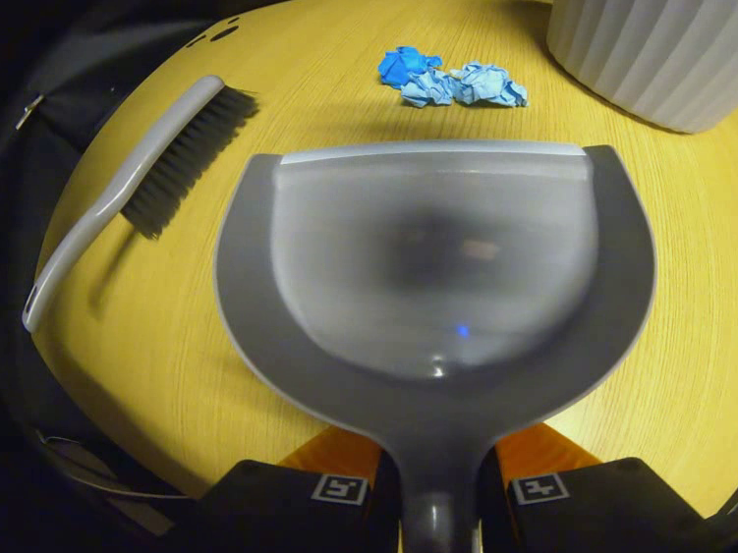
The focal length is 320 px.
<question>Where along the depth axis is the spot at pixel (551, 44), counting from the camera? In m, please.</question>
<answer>0.158 m</answer>
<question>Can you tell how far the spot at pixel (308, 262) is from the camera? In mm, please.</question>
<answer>169 mm</answer>
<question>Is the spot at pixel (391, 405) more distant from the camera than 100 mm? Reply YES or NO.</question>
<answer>YES</answer>
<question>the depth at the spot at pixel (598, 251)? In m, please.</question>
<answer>0.129 m</answer>
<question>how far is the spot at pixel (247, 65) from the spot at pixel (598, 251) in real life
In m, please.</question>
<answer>0.383 m</answer>
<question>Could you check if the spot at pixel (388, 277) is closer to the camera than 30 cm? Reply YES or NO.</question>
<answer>YES</answer>
